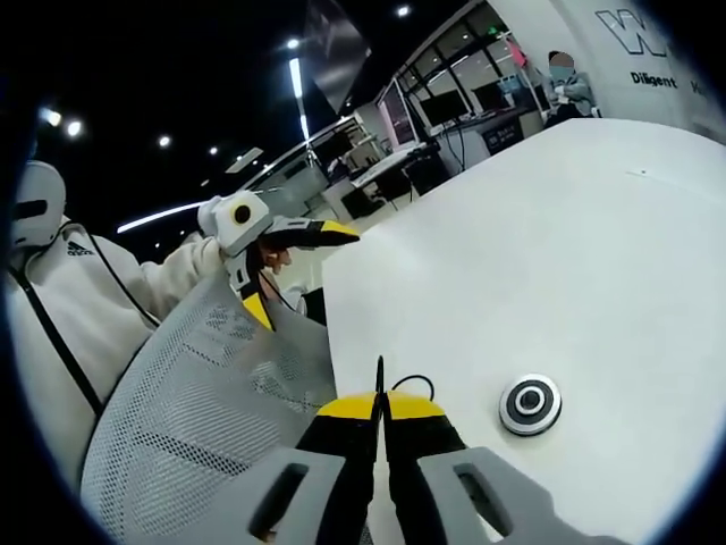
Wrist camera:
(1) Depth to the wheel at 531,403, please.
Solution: 108 mm.
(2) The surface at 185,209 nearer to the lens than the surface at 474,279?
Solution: No.
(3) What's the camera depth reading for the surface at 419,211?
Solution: 526 mm.
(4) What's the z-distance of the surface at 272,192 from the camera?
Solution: 4631 mm.
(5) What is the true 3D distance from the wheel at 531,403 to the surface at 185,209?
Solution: 5513 mm.
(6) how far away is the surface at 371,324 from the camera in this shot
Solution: 297 mm.
